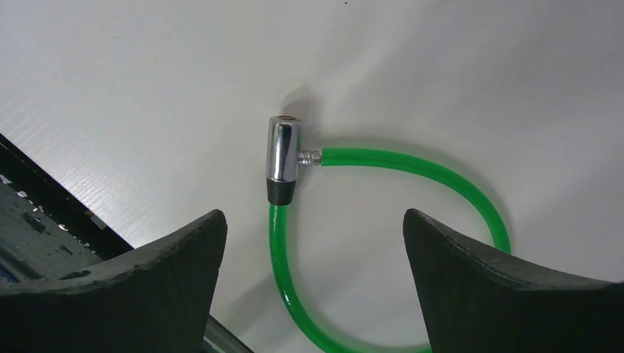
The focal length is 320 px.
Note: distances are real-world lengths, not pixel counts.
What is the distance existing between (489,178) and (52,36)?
1.007 feet

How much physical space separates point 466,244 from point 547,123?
192mm

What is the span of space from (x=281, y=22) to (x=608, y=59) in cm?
22.7

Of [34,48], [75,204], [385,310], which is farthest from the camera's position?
[385,310]

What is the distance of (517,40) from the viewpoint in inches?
8.20

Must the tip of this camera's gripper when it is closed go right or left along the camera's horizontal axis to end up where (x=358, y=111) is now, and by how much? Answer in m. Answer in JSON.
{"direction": "right", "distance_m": 0.031}

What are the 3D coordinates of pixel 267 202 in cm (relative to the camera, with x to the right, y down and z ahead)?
(-3.5, 1.9, 23.3)

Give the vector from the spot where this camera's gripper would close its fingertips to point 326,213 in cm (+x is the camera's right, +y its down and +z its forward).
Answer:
(1.0, 1.0, 9.0)

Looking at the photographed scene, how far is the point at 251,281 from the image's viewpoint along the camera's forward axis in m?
0.255

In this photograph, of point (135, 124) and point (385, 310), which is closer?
point (135, 124)

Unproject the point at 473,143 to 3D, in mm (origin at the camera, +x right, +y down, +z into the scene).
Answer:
(116, -25, 230)

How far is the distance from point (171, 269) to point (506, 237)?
0.827 ft

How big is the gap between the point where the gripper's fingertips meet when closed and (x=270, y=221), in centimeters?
8.9

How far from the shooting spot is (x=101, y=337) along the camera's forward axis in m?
0.064

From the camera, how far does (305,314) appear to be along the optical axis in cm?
26.5

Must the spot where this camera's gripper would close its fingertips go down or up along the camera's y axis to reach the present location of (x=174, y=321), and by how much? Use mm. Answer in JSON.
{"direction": "down", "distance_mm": 26}

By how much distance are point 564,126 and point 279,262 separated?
9.27 inches

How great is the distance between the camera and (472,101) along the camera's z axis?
8.64 inches

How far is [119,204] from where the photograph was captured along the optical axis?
0.225m

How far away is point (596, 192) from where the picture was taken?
25.3 cm

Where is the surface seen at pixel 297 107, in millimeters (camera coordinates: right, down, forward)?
(-11, -46, 212)

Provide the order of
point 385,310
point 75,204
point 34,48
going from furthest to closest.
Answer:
point 385,310, point 75,204, point 34,48

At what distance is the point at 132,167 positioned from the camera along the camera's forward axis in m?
0.217

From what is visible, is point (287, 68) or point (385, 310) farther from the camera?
point (385, 310)

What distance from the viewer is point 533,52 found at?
21.2cm

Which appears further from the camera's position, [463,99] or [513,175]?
[513,175]

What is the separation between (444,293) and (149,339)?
0.087 metres
